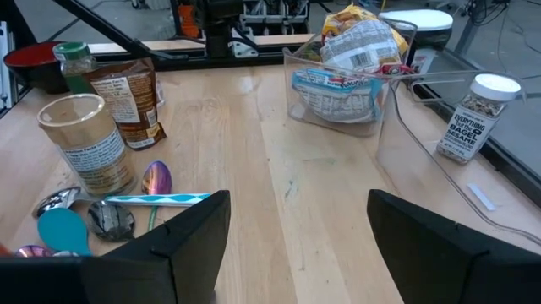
Find the depth of the surface at (460,128). Measure in cm. Format: JSON
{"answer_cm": 35}
What depth would a depth sensor at the camera report for the surface at (122,97) (cm)? Format: JSON
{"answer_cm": 34}
Tell me whether the surface at (166,29) is closer to the camera than the surface at (355,28). Format: JSON
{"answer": false}
From the camera, how far is the surface at (527,42) (cm)? Format: JSON
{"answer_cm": 299}
Which object lies further away from the lens, the surface at (76,206) or the surface at (259,27)? Format: JSON
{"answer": "surface at (259,27)"}
How much distance lies between the surface at (527,42) and the surface at (166,29), point to point (cm)? Format: JSON
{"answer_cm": 387}
